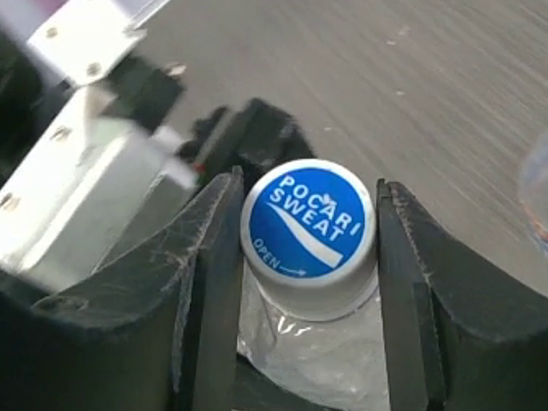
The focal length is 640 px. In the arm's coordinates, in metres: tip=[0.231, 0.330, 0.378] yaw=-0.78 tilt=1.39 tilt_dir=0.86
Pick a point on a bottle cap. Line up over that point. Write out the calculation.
Bottle cap: pixel (308, 218)
Going straight down, the gripper lands at: (314, 196)
Error right in the picture ~ 0.003 m
Error up in the picture ~ -0.011 m
Picture right, in the arm's axes = (cos(yaw), sin(yaw)) = (cos(-0.78), sin(-0.78)) = (0.711, -0.703)
Picture up, in the arm's axes = (-sin(yaw), cos(yaw)) = (0.703, 0.711)
Move = error right * picture right + error up * picture up = 0.003 * (0.711, -0.703) + (-0.011) * (0.703, 0.711) = (-0.006, -0.010) m
New position = tip + move = (0.231, 0.330) + (-0.006, -0.010) = (0.225, 0.320) m
Distance to move = sqrt((-0.006)**2 + (-0.010)**2) = 0.012 m
Lined up before the move (within 0.02 m)? 0.012 < 0.02, so yes
